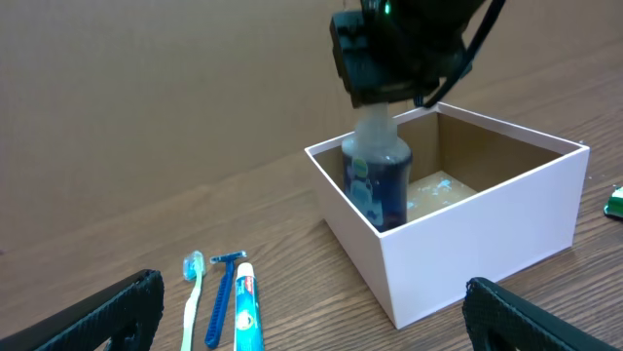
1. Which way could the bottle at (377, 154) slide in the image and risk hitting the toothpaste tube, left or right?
Left.
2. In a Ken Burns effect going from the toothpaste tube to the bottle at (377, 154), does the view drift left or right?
Right.
